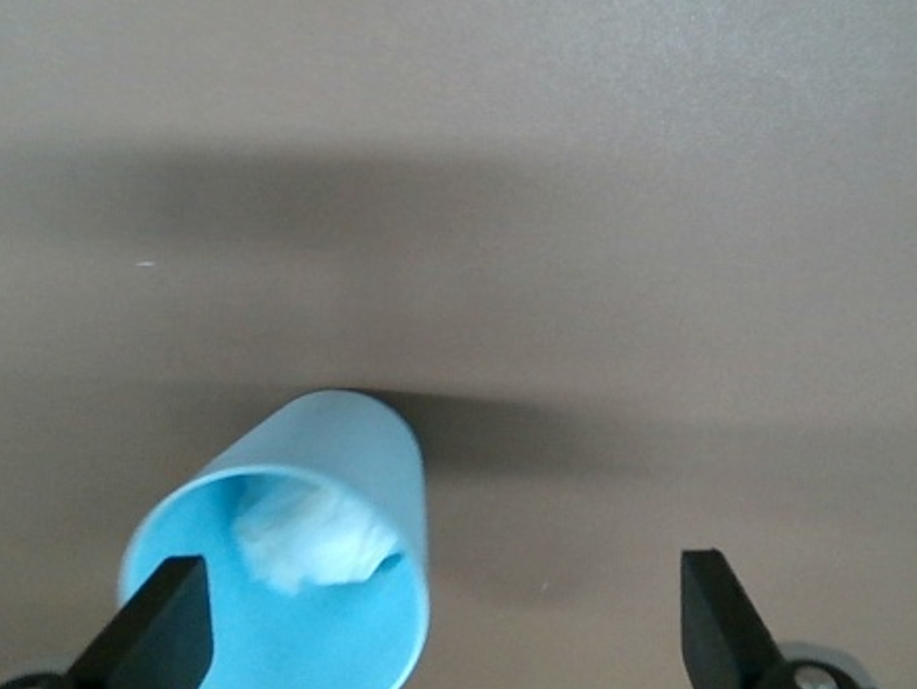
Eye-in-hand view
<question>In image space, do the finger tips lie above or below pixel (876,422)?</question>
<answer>below</answer>
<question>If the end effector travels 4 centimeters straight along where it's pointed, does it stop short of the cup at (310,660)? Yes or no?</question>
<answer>yes</answer>
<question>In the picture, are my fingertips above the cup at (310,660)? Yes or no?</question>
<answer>yes</answer>
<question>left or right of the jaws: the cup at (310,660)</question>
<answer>left</answer>
